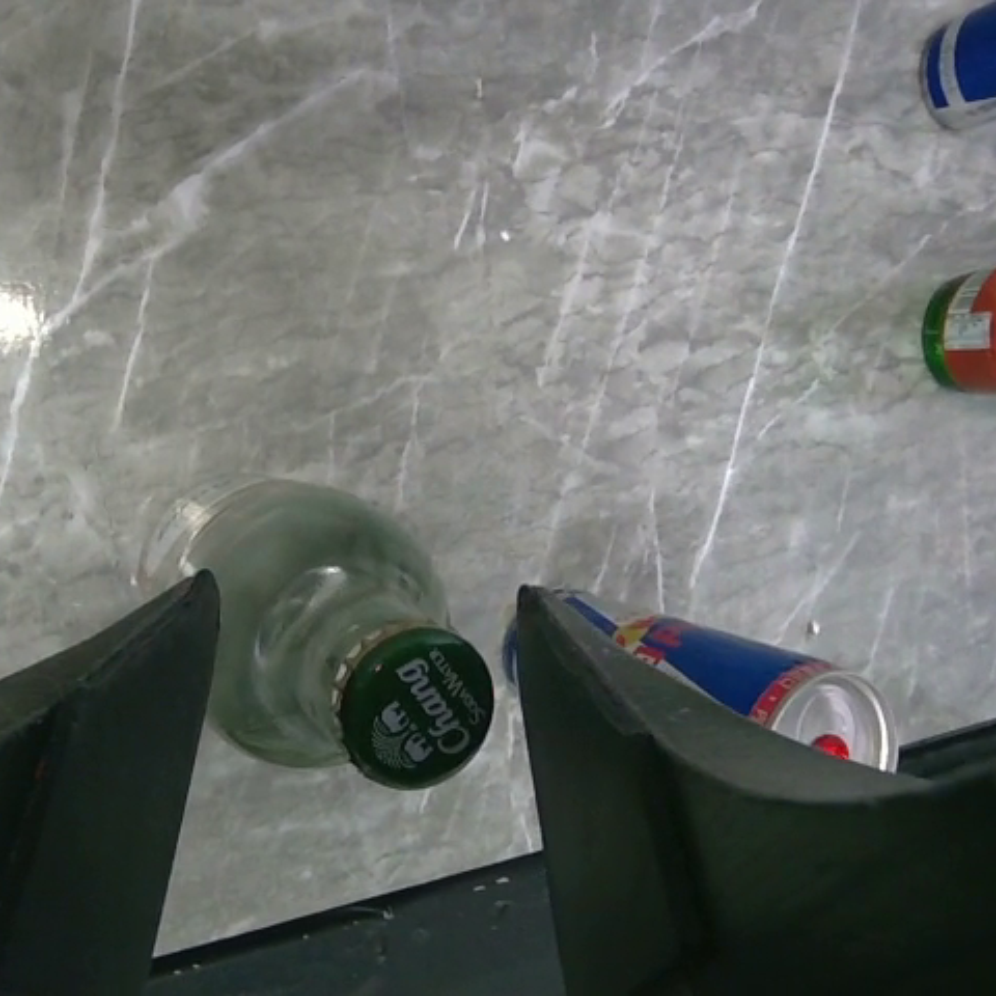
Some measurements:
To find the slim can @ [799, 696] in the image after spotting the green cap @ [416, 696], should I look right or left?
[A] left [B] right
Answer:
[B] right
A person stands across from the camera looking straight at it. To that person, is the green bottle @ [992, 330] on the right or left side of the green cap @ [416, 696]?
[A] left [B] right
Answer:
[A] left
First claim: the green cap @ [416, 696] is nearer the camera than the slim can @ [799, 696]. Second claim: the slim can @ [799, 696] is nearer the camera than the green cap @ [416, 696]. Which is false, the first claim or the second claim?
[A] the first claim [B] the second claim
Answer:
[B] the second claim
Would a leftward sideways sweep of the gripper, in the camera's view, be the direction that could clip the slim can @ [799, 696]?
[A] yes [B] no
Answer:
[B] no
If the robot collected items in top-down order as shown in the photo, which of the green bottle @ [992, 330] or the slim can @ [799, 696] would be collected later?
[A] the green bottle [B] the slim can
Answer:
[B] the slim can
Relative to the green bottle @ [992, 330], is steering to the left a move away from or toward it?
[A] toward [B] away from
Answer:
[B] away from
